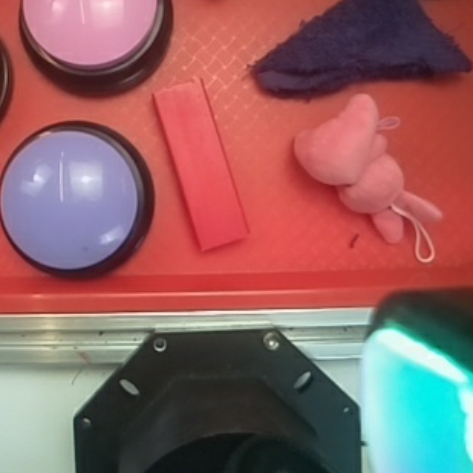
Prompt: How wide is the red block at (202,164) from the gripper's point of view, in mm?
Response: 29 mm.

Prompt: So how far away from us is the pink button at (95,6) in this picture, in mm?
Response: 258 mm.

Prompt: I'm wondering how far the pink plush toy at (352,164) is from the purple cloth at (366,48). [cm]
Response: 7.2 cm.

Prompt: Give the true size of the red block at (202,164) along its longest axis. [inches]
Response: 3.6 in.

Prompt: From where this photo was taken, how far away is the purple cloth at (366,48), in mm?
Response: 273 mm.

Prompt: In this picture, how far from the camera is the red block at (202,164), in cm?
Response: 27.8 cm.

